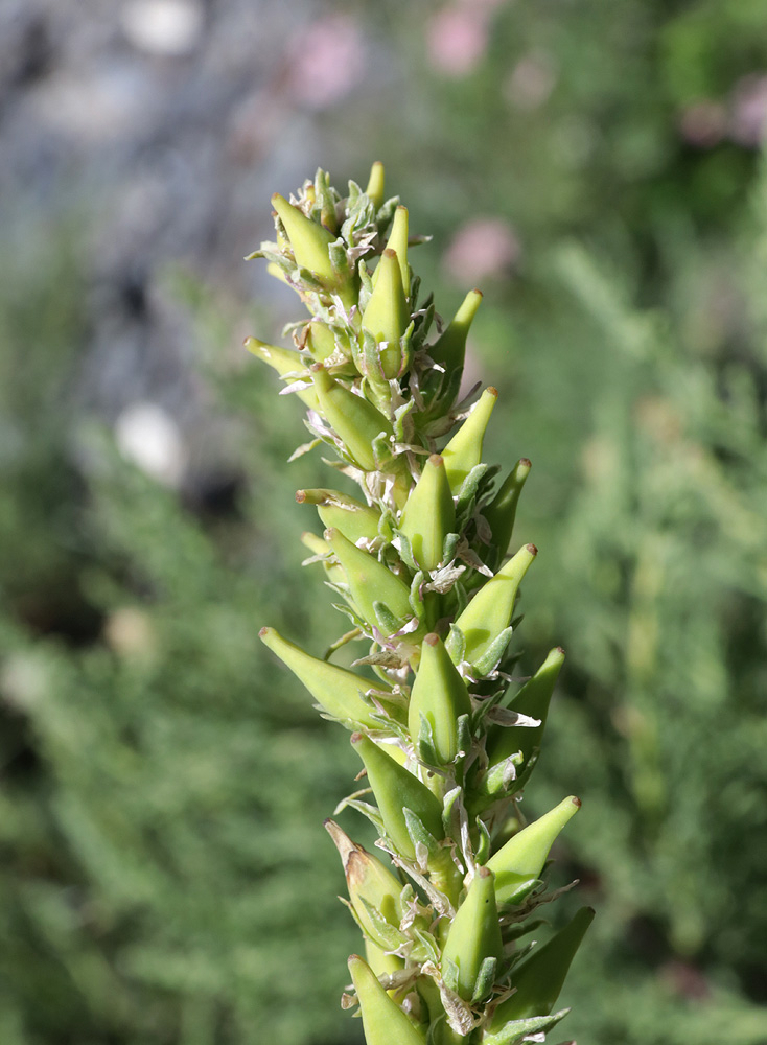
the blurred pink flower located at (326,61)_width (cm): 1.6
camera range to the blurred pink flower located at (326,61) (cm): 28.2
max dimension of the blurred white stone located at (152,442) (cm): 1.7
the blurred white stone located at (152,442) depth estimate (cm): 26.3
